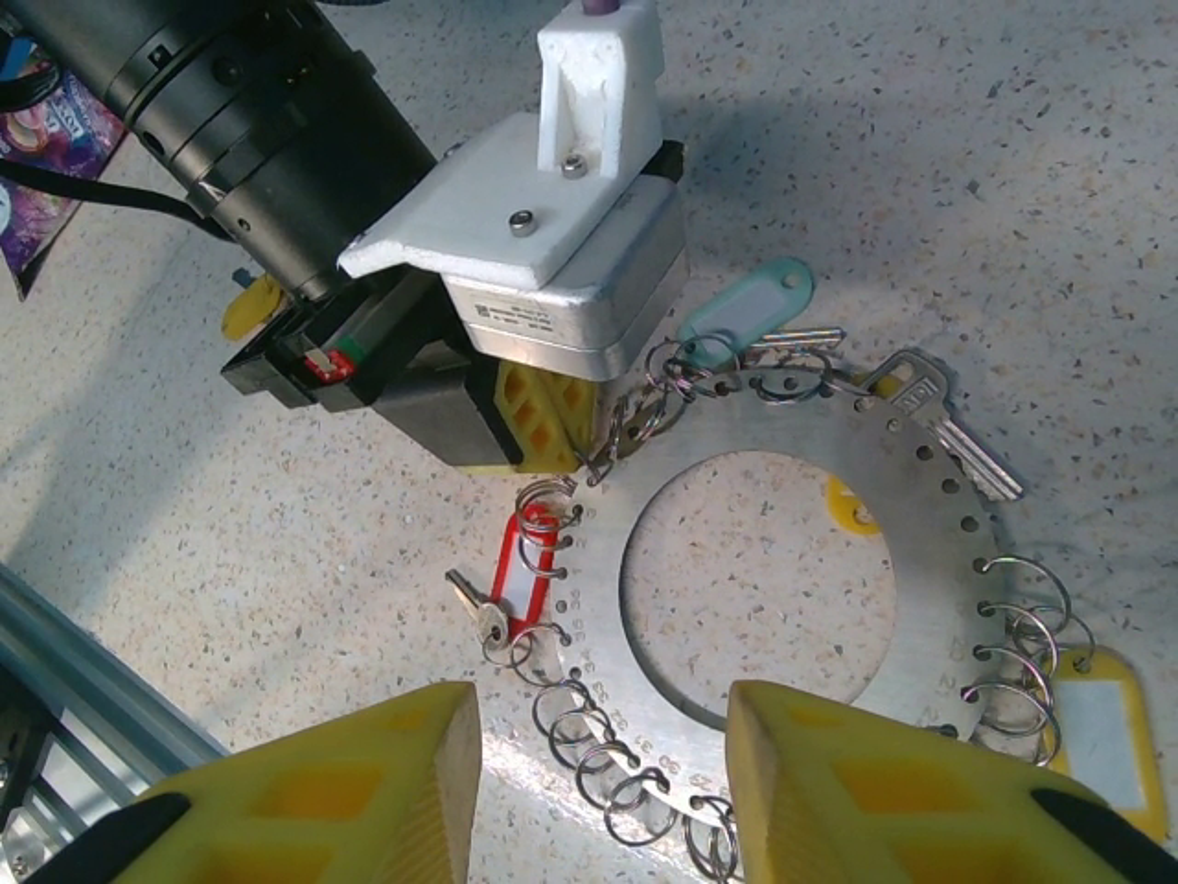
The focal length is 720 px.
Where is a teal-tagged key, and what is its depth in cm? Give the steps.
Position in the image: (775, 293)
Edge pixels: (730, 288), (762, 335)
Apparent size = √((762 - 730)² + (335 - 288)²) = 57 px
True size ≈ 2.0 cm
Distance = focal length · true size / apparent size = 720 · 2.0 / 57 = 25.3 cm
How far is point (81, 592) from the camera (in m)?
0.398
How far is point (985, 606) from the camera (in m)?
0.192
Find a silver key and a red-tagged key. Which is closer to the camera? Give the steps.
Silver key: pixel (923, 396), depth ≈ 21.0 cm
Red-tagged key: pixel (521, 590), depth ≈ 26.2 cm
Compare the depths: 21.0 < 26.2
Closer to the camera: silver key
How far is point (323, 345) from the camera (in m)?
0.171
